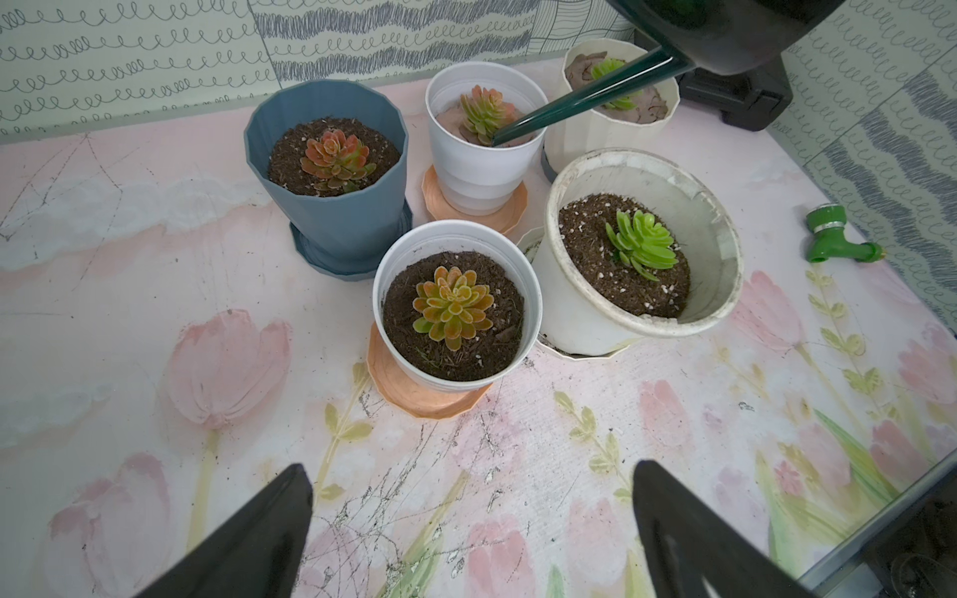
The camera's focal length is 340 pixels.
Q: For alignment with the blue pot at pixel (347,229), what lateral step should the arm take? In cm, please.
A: Left: 11 cm.
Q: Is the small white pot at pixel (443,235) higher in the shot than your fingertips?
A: Yes.
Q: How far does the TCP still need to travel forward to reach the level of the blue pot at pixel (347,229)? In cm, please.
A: ~24 cm.
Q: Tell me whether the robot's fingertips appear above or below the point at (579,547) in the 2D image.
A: Above.
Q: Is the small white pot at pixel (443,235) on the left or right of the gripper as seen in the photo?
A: Left.
